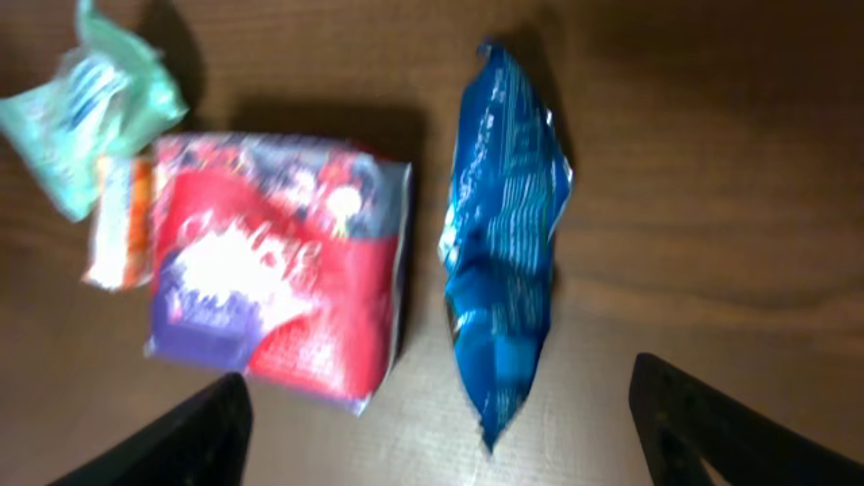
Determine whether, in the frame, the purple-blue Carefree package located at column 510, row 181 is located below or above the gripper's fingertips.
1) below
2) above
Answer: 2)
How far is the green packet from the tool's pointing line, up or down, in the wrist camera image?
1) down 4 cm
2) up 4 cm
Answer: 2)
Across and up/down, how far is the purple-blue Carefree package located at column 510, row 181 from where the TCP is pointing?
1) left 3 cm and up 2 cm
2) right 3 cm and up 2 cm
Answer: 2)
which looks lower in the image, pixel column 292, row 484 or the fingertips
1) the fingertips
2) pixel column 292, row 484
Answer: 2)
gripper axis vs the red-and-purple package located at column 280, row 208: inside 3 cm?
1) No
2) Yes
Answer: 1)
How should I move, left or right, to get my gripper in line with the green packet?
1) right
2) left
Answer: 2)
